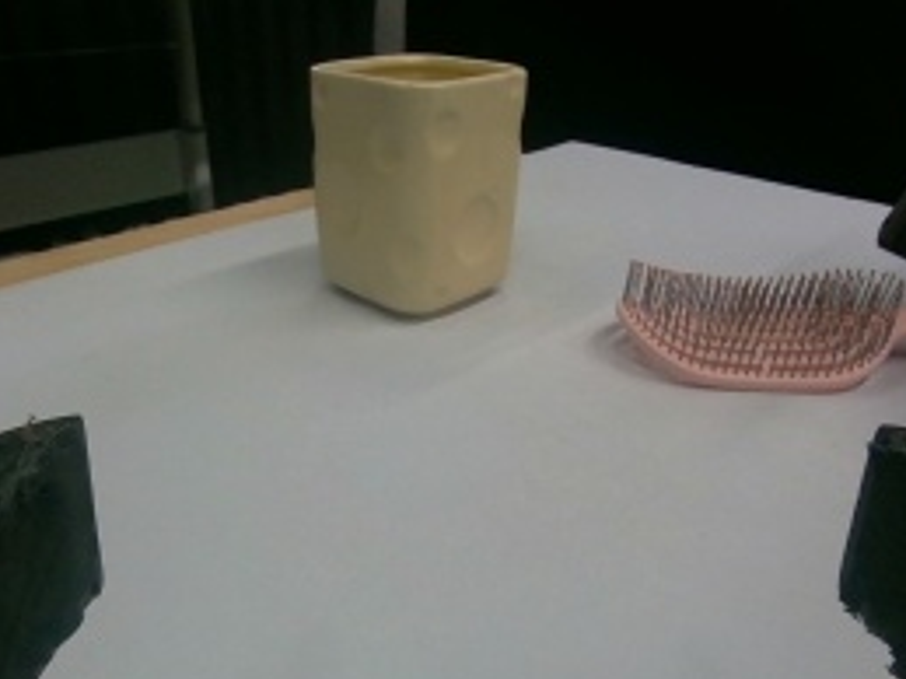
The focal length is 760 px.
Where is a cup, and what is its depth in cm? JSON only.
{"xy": [418, 113], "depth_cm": 32.0}
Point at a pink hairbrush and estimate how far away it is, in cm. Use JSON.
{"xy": [799, 330], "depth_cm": 33.7}
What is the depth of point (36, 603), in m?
0.076
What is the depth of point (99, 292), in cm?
40.4
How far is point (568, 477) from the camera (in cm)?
26.9
